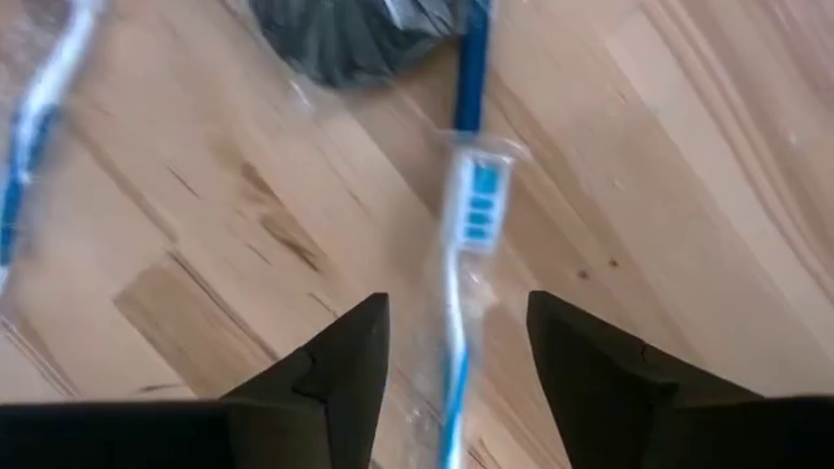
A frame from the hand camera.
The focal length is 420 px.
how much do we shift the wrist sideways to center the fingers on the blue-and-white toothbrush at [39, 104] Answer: Left: 6.4 inches
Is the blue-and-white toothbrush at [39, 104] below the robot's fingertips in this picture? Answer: No
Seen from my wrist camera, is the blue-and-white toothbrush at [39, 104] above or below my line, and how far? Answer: Up: 1.8 inches
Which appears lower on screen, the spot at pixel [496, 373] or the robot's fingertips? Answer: The spot at pixel [496, 373]
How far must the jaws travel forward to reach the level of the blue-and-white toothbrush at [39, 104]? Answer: Roughly 3.0 inches
